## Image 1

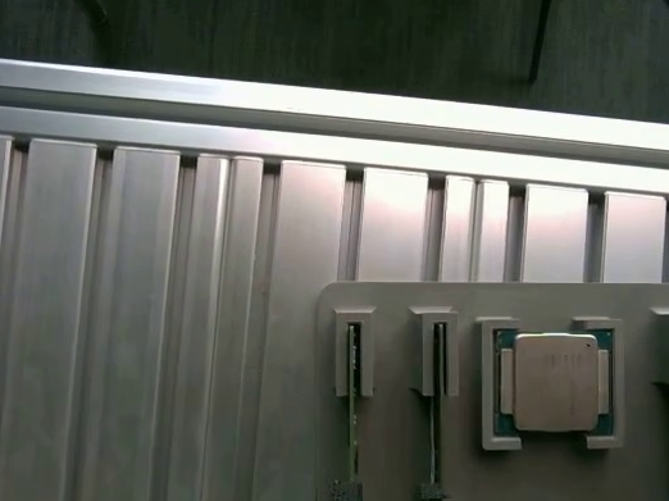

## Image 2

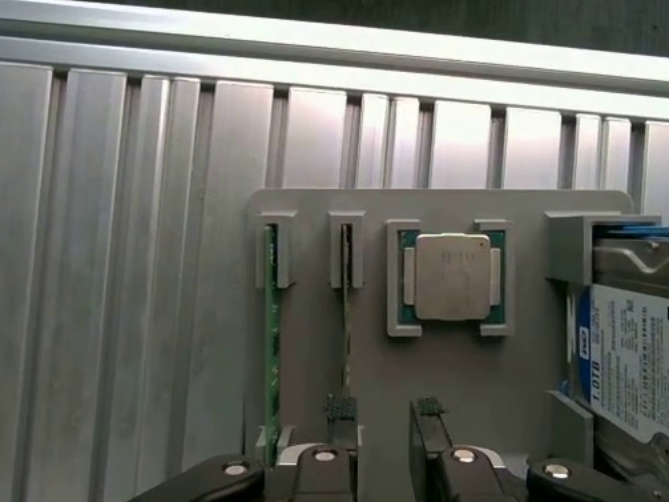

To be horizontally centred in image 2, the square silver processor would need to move left.
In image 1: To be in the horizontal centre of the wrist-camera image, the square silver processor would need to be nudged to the left.
